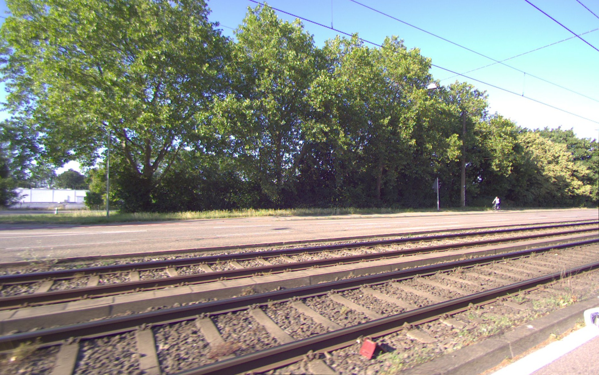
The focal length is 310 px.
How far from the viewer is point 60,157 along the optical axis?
2062 cm

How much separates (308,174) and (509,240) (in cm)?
2383

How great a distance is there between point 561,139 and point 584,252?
206 ft

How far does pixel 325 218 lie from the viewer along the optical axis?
1995 cm

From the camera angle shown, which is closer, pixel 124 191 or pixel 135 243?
pixel 135 243

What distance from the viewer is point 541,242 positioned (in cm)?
995

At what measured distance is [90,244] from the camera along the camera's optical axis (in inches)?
351

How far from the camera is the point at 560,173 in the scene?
160 feet

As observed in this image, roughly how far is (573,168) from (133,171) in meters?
64.9

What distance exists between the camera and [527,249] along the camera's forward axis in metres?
8.25

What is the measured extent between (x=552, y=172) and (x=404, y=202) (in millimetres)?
27021

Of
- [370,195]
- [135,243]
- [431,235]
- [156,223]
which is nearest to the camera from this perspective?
[135,243]

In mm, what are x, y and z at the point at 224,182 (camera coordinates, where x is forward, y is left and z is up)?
(27658, 6961, 581)

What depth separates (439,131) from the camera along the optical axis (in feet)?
112

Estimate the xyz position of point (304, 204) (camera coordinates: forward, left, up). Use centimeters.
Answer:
(3064, -32, -145)

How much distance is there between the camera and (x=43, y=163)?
24069mm

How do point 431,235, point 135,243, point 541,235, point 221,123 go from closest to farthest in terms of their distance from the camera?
point 135,243 < point 431,235 < point 541,235 < point 221,123

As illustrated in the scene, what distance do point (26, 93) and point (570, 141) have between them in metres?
76.3

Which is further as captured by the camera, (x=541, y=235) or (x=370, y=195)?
(x=370, y=195)

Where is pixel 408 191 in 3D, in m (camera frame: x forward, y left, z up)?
(36.09, -12.59, -0.15)

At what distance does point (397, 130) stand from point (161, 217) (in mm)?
24790

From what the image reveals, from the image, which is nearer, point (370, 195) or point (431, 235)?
point (431, 235)

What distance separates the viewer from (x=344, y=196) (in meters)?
33.2
